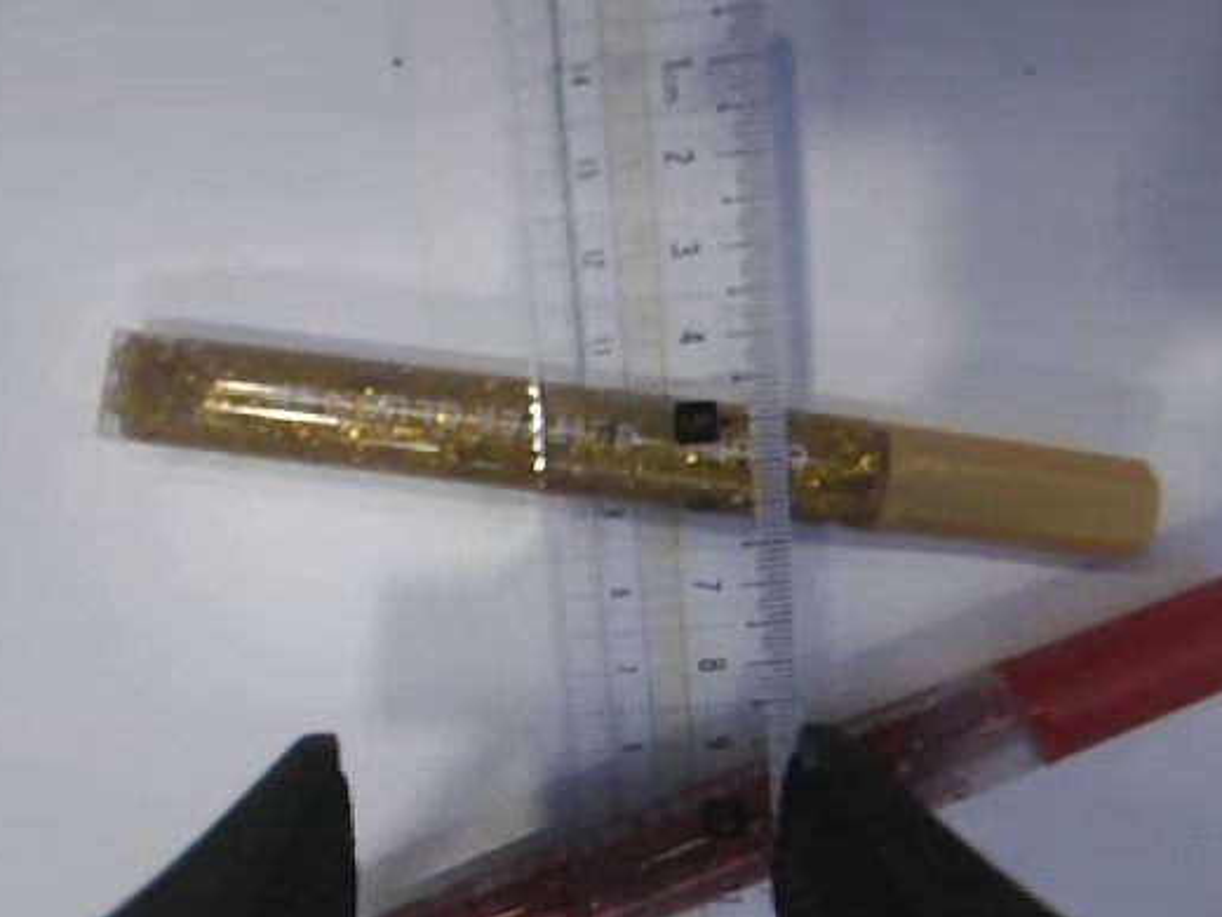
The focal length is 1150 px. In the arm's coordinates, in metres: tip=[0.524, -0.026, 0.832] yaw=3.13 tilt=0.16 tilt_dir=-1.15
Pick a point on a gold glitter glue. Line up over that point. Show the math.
Gold glitter glue: pixel (614, 438)
Going straight down, the gripper lands at: (574, 630)
Offset right in the image: about 0.005 m
Offset up in the image: about 0.028 m
Image right, in the arm's axes = (cos(yaw), sin(yaw)) = (cos(3.13), sin(3.13)) = (-1.000, 0.012)
Image up, in the arm's axes = (-sin(yaw), cos(yaw)) = (-0.012, -1.000)
Move = offset right * image right + offset up * image up = 0.005 * (-1.000, 0.012) + 0.028 * (-0.012, -1.000) = (-0.005, -0.028) m
New position = tip + move = (0.524, -0.026) + (-0.005, -0.028) = (0.519, -0.054) m
Length of the move = sqrt((-0.005)^2 + (-0.028)^2) = 0.028 m
Already lined up (within 0.02 m)? 0.028 >= 0.02, so no
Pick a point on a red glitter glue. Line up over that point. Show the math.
Red glitter glue: pixel (675, 857)
Going straight down, the gripper lands at: (574, 630)
Offset right in the image: about 0.014 m
Offset up in the image: about -0.025 m
Image right, in the arm's axes = (cos(yaw), sin(yaw)) = (cos(3.13), sin(3.13)) = (-1.000, 0.012)
Image up, in the arm's axes = (-sin(yaw), cos(yaw)) = (-0.012, -1.000)
Move = offset right * image right + offset up * image up = 0.014 * (-1.000, 0.012) + (-0.025) * (-0.012, -1.000) = (-0.014, 0.025) m
New position = tip + move = (0.524, -0.026) + (-0.014, 0.025) = (0.510, -0.001) m
Length of the move = sqrt((-0.014)^2 + 0.025^2) = 0.029 m
Already lined up (within 0.02 m)? 0.029 >= 0.02, so no
